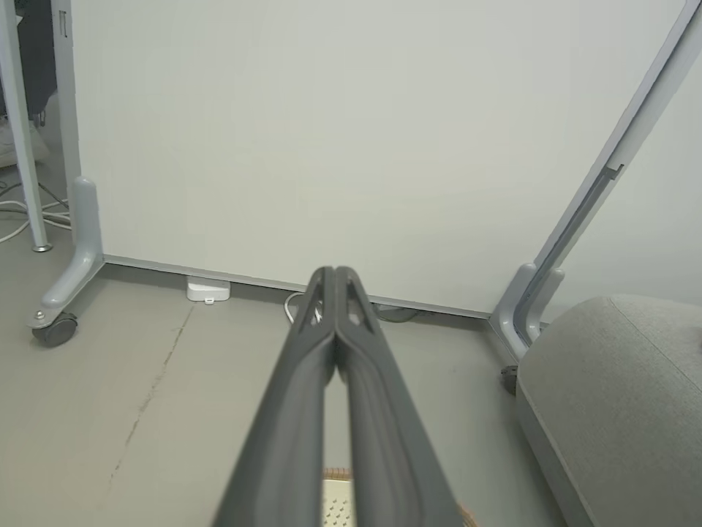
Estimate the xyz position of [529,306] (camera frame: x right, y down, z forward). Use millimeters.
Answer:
(456, 109, 919)

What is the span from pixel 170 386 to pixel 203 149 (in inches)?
16.60

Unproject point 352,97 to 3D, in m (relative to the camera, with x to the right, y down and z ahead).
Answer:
(0.004, -0.287, 0.610)

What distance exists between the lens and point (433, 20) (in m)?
0.557

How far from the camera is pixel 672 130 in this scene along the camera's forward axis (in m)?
0.687

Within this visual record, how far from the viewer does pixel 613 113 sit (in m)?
0.664

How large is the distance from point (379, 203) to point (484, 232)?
249mm

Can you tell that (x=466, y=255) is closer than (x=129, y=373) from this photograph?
No

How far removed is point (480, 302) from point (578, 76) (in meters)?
0.521

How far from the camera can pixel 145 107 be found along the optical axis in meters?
0.589

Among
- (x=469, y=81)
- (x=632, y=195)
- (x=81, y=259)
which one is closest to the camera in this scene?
(x=469, y=81)

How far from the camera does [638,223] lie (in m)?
0.807

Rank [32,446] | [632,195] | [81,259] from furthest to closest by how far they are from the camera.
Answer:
[632,195] → [81,259] → [32,446]

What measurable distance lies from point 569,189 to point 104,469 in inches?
37.51

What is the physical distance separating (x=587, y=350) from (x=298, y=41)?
664 millimetres

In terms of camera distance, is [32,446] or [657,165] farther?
[657,165]

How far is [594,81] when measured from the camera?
2.065ft

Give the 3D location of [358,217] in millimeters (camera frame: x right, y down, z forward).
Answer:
(17, -97, 740)

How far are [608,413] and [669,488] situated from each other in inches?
4.25

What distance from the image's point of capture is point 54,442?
0.496 m

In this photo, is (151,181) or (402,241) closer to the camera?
(151,181)

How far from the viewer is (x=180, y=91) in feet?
1.904

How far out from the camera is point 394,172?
0.692 m
